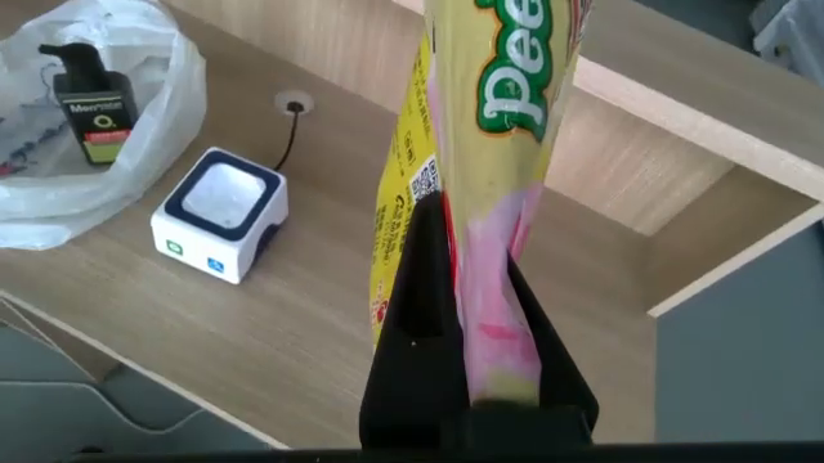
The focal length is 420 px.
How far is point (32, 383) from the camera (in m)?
0.92
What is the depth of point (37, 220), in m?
0.39
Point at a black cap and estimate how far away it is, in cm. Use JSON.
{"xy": [79, 55], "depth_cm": 39.1}
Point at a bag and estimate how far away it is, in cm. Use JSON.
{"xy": [61, 197], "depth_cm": 37.1}
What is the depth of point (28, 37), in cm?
49.3
